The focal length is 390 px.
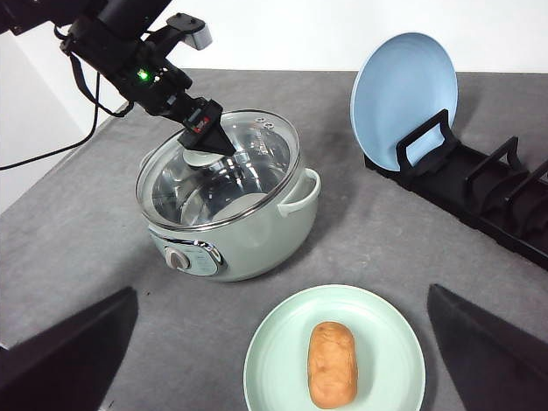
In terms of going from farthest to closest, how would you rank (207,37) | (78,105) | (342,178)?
(78,105)
(342,178)
(207,37)

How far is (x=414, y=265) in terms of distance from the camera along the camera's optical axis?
1.713 ft

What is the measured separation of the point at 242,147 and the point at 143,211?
7.48 inches

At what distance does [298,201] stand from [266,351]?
18.8 cm

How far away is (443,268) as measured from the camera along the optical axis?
50.9 centimetres

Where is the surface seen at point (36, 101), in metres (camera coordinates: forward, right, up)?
(1.489, -0.879, 0.387)

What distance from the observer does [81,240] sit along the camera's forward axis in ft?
2.426

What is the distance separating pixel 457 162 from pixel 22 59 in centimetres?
149.6

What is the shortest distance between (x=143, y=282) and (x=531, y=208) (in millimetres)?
562

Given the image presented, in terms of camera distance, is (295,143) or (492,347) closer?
(492,347)

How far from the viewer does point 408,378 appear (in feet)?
1.389

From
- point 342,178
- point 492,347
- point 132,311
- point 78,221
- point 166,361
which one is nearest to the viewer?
point 492,347

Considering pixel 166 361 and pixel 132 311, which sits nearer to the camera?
pixel 132 311

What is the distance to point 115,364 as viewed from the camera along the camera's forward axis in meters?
0.103

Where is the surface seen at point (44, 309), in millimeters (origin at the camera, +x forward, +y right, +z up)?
(648, -369, -167)

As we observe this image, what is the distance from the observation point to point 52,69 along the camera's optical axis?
1.457 m

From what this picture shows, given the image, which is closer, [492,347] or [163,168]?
[492,347]

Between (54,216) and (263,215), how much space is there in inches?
21.24

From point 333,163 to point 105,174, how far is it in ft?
1.638

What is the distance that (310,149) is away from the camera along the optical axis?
74.2 centimetres

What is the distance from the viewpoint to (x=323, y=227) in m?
0.606

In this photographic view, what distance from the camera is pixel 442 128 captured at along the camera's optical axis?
24.32 inches

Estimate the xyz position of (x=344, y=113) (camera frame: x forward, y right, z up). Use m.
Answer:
(0.789, 0.141, 0.185)
